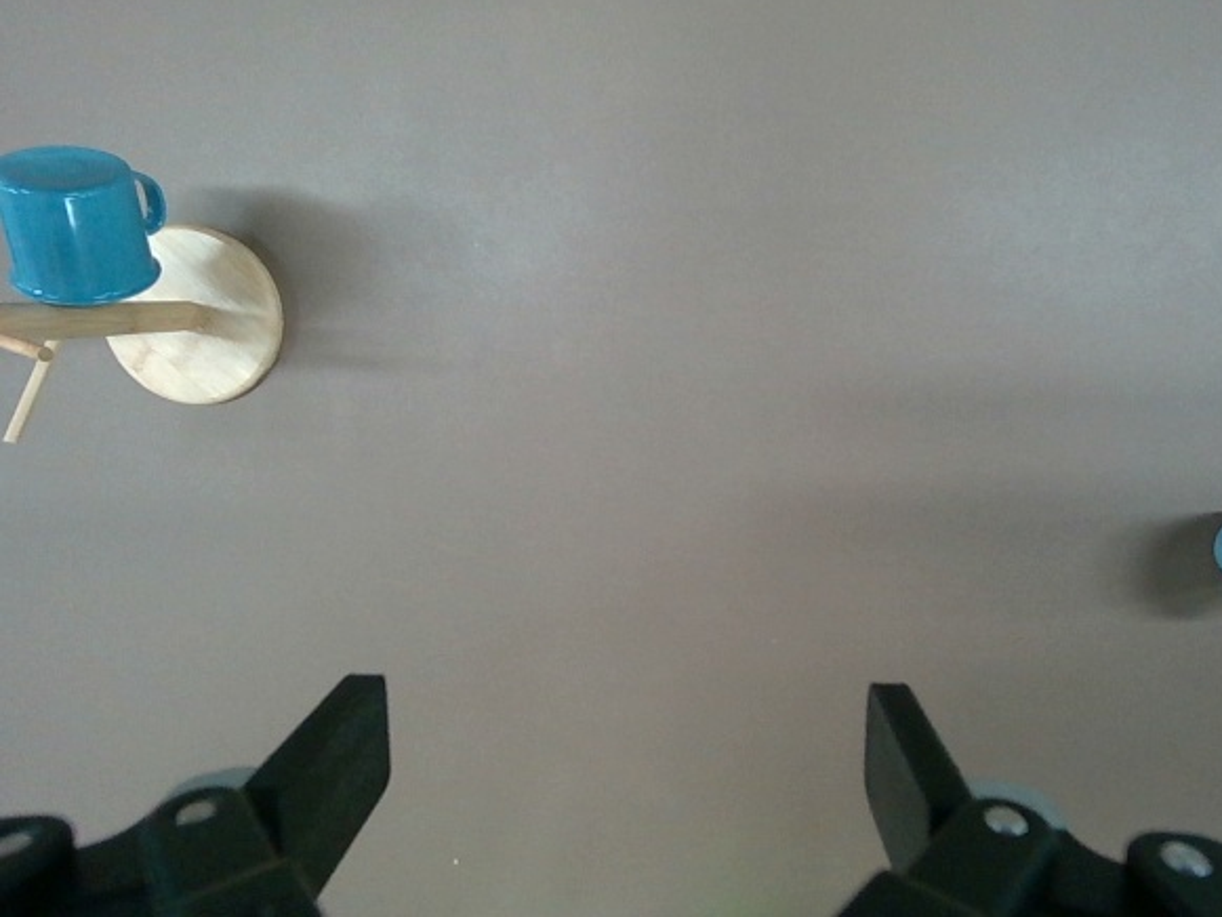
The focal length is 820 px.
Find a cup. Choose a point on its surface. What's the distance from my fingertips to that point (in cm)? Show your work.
Where the fingertips would meet: pixel (628, 729), depth ≈ 16.4 cm
Cup: pixel (76, 221), depth ≈ 44.6 cm
Forward = object depth - fingertip depth = 44.6 - 16.4 = 28.2 cm
Right of the fingertips ≈ -32.3 cm
Down from the fingertips ≈ -17.2 cm
Straight-line distance = sqrt(forward^2 + right^2 + down^2) = sqrt(28.2^2 + (-32.3)^2 + (-17.2)^2) = 46.2 cm
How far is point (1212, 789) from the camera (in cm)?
65.8
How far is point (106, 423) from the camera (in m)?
0.623
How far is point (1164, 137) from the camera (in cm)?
58.4
